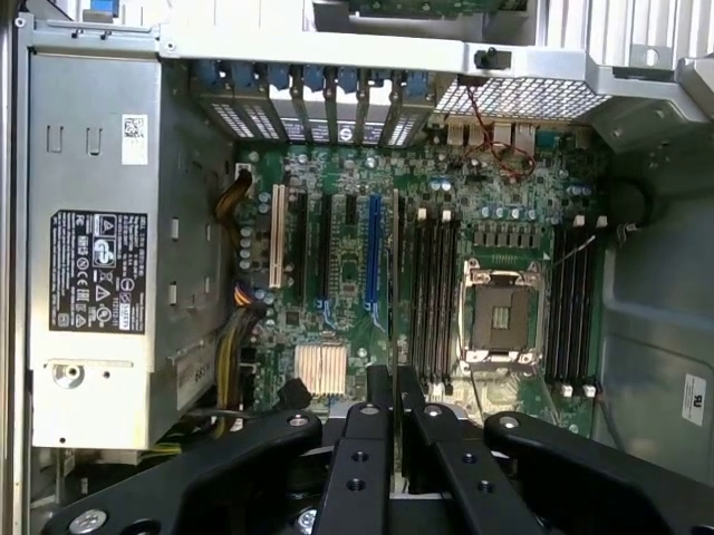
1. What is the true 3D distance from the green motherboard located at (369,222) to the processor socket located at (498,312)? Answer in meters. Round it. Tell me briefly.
Roughly 0.14 meters in a straight line.
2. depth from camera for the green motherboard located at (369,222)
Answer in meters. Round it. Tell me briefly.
Looks like 0.37 meters.
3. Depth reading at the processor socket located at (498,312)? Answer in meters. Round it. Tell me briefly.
Looks like 0.39 meters.
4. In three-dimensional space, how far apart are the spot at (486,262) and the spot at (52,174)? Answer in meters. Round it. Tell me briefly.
Just about 0.32 meters.
